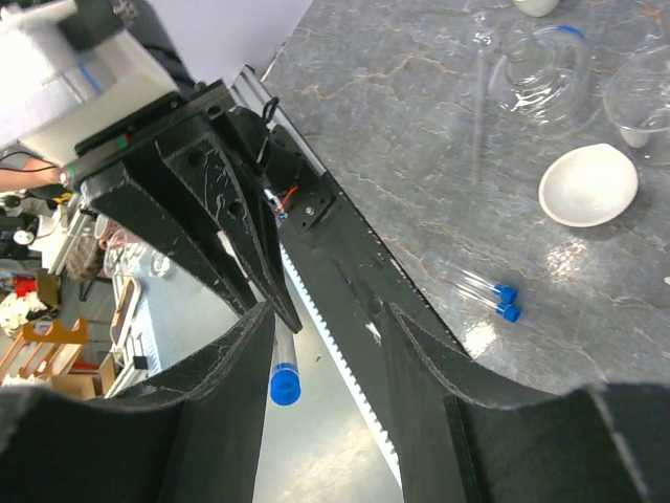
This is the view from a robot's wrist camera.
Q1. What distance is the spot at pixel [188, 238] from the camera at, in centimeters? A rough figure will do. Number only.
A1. 19

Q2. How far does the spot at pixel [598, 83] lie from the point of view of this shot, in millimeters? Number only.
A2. 340

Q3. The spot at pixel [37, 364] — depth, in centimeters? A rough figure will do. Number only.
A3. 247

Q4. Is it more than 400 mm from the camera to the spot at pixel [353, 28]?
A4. Yes.

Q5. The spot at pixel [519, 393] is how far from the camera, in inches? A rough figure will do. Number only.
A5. 3

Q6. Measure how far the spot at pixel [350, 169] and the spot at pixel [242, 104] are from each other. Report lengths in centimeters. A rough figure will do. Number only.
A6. 33

